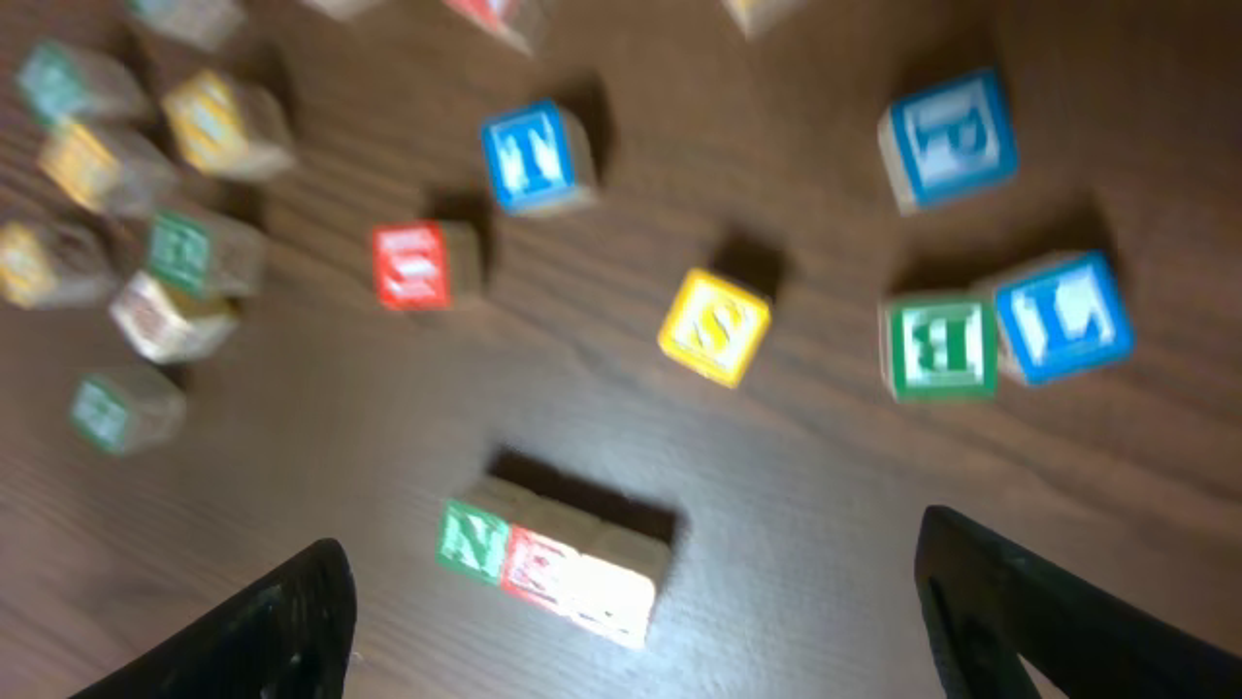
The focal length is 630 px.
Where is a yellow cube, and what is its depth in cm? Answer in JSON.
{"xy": [719, 319], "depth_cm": 21.4}
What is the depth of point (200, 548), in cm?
33.6
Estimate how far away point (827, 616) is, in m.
0.249
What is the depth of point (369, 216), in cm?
27.9
